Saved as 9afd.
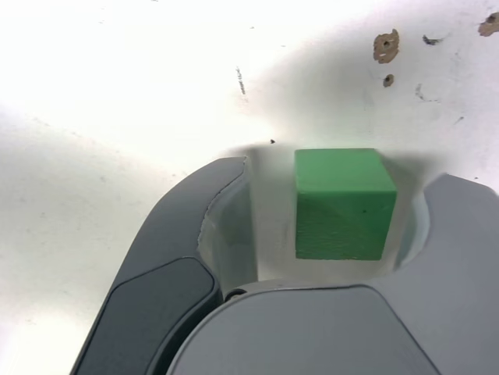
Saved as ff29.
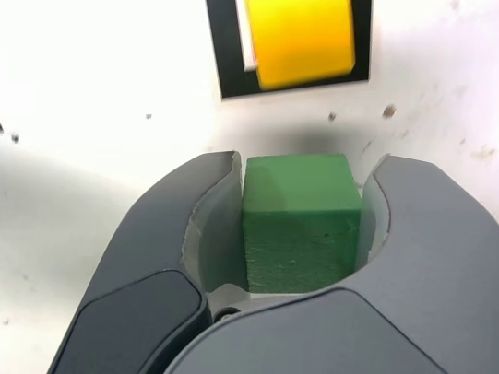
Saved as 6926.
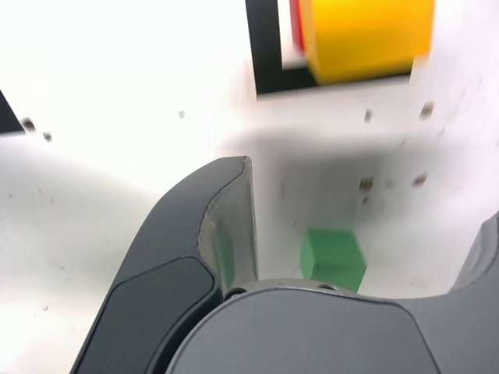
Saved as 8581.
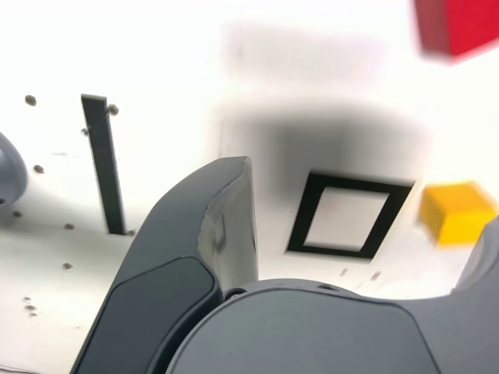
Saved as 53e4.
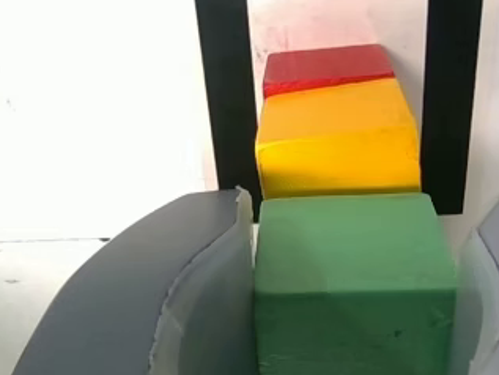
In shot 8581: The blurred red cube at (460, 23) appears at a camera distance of 17 centimetres.
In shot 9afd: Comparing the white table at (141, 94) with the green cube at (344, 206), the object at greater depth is the white table.
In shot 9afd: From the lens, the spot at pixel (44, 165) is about 18 centimetres away.
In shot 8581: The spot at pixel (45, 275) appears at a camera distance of 36 centimetres.
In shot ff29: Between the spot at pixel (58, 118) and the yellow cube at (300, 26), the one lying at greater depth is the spot at pixel (58, 118).
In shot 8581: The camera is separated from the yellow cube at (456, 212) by 24 centimetres.
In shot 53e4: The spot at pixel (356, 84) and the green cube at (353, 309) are 9 centimetres apart.
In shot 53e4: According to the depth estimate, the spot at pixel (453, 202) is 25 centimetres from the camera.
